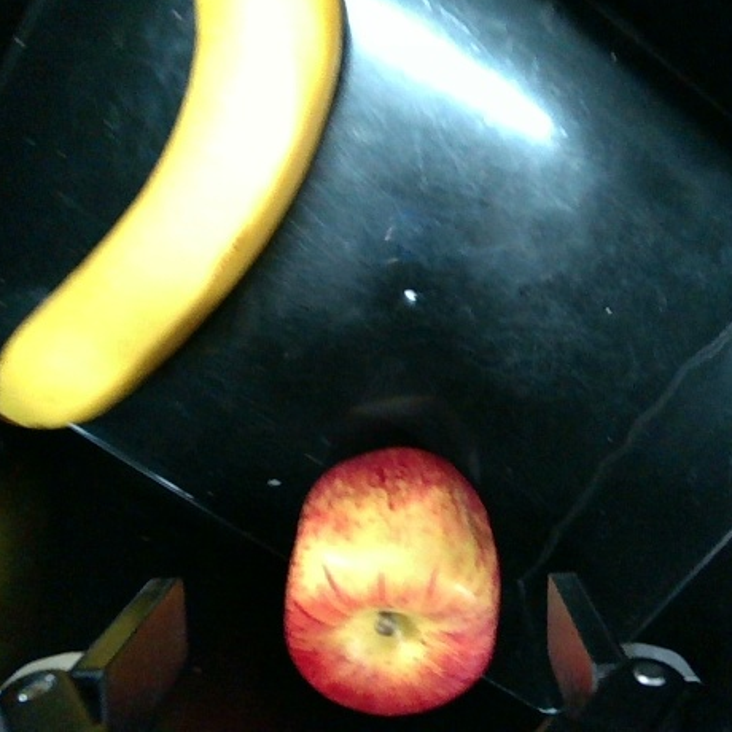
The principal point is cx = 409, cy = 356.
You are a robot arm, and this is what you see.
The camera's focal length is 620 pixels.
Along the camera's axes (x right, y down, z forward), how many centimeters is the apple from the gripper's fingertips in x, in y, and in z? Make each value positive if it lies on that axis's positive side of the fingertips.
0.6, 0.5, 0.3
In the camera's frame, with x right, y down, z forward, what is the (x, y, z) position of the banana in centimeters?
-5.2, -4.5, 16.7
